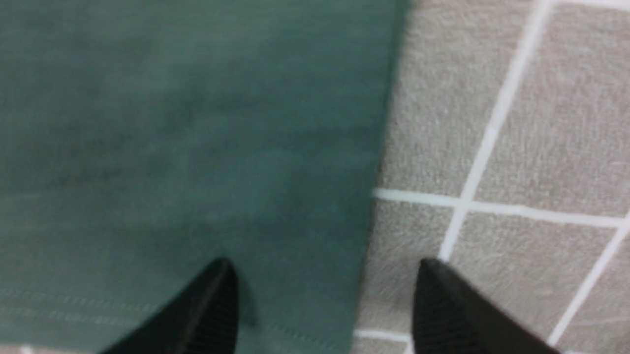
Depth reading at the surface at (586, 329)?
Options: 26.2 cm | 6.1 cm | 12.7 cm
12.7 cm
Find the distance between the surface at (602, 50) and the camera.
Options: 5.4 cm | 3.3 cm | 8.7 cm
8.7 cm
Guess how far the surface at (40, 177) is from the lens.
Options: 10.6 cm | 6.1 cm
10.6 cm
